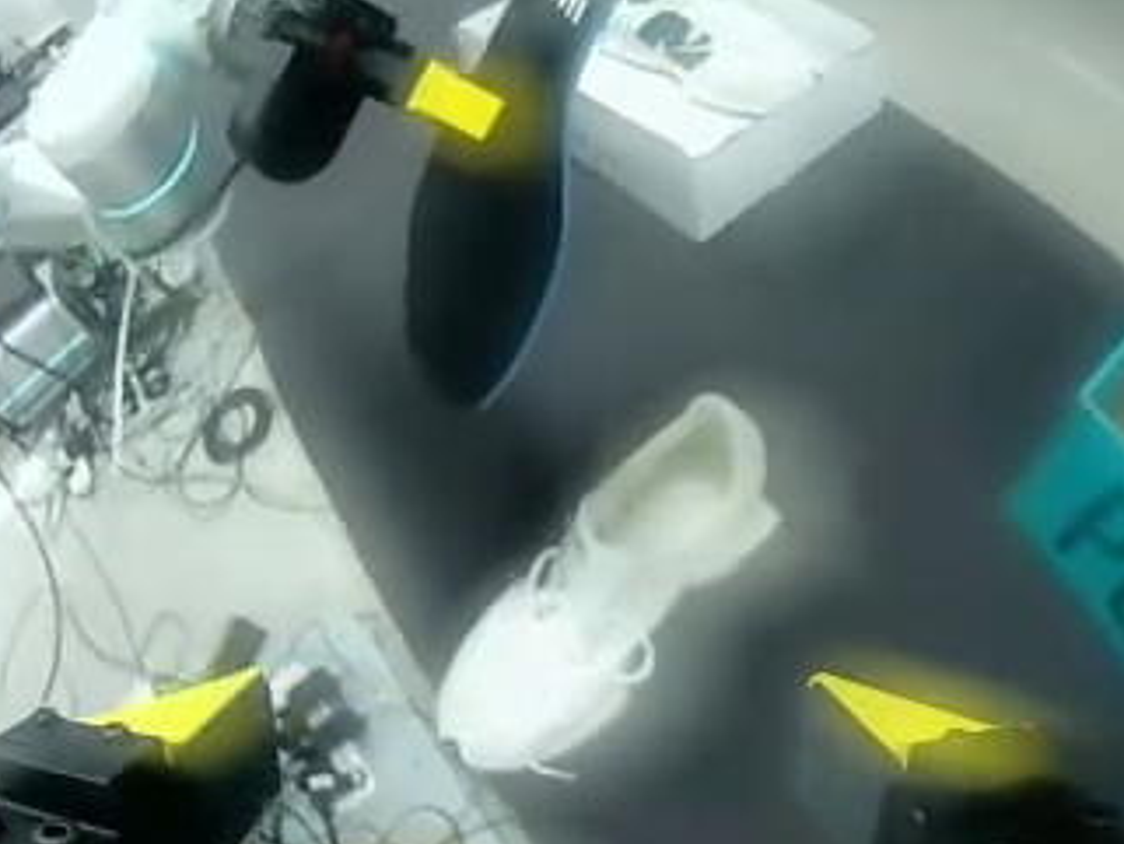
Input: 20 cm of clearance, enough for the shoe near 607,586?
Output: Yep
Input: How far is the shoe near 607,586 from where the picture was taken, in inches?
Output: 16.0
